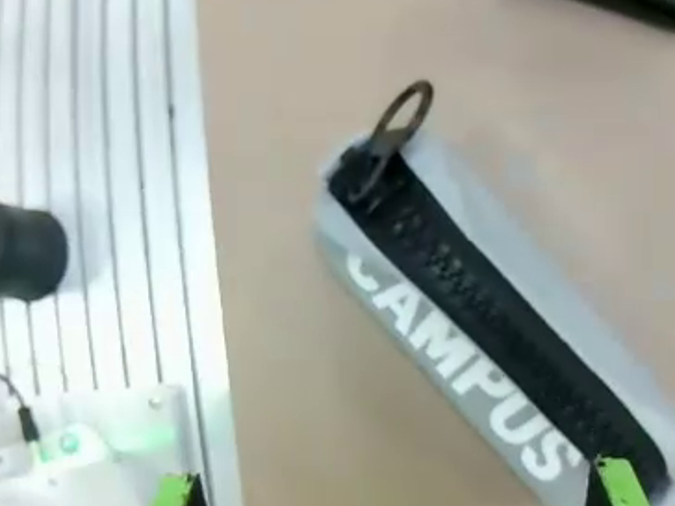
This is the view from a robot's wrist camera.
The picture puts pixel (180, 49) at a depth of 55 cm.
The segment joining pixel (557, 243) and pixel (75, 336) has a length of 39 cm.
The depth at pixel (557, 243) is 35 cm.
The distance between the lens and pixel (332, 253) is 35 cm.
The z-distance from the camera to pixel (39, 73) is 57 cm.
From the viewpoint of this photo, pixel (195, 204) is 53 cm away.
In this image, the depth of pixel (78, 121) is roughly 56 cm.
The distance from the camera to pixel (75, 336) is 54 cm.
